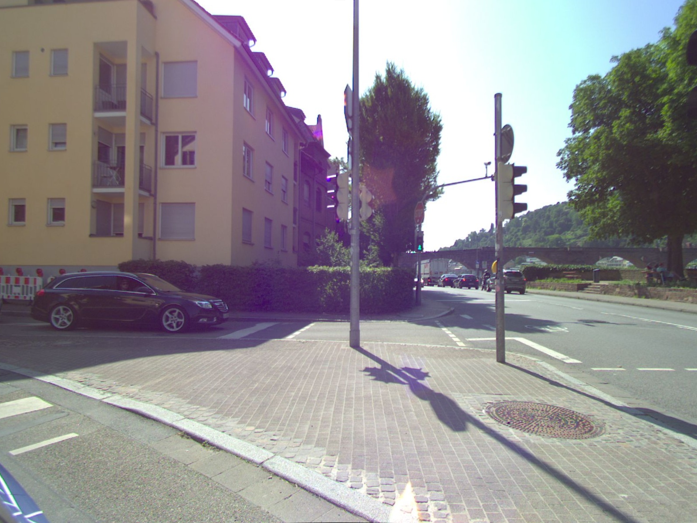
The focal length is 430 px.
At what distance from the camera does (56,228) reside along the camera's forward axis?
1615 centimetres

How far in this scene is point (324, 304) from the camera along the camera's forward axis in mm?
15196

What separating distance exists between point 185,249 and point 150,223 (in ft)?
5.90

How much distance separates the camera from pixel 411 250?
1993cm

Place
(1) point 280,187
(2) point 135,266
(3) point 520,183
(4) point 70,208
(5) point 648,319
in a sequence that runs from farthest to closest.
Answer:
(1) point 280,187
(4) point 70,208
(2) point 135,266
(5) point 648,319
(3) point 520,183

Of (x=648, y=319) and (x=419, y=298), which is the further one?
(x=419, y=298)

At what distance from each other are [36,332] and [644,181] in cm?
3454

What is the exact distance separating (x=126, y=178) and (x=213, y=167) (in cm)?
313

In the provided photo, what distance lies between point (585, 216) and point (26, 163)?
35.8m

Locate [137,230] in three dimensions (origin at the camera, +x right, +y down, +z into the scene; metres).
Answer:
(-7.93, -1.13, 16.21)

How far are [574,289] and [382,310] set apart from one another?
22661mm

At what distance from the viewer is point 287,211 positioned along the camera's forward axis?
26.0 meters

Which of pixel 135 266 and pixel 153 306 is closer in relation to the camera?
pixel 153 306

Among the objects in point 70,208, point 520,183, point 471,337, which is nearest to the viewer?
point 520,183

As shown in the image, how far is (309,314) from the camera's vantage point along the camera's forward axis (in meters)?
15.2

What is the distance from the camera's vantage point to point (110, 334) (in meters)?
10.1

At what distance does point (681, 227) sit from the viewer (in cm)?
2743

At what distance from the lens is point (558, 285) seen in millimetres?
34623

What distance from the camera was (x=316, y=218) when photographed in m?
32.8

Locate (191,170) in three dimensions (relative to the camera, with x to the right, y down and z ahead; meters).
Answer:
(-6.22, -3.51, 17.13)

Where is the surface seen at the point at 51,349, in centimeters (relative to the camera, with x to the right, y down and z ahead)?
(-508, 146, 736)

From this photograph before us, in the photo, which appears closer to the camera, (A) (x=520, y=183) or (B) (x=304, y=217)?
(A) (x=520, y=183)

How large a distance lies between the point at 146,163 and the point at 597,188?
85.3 ft
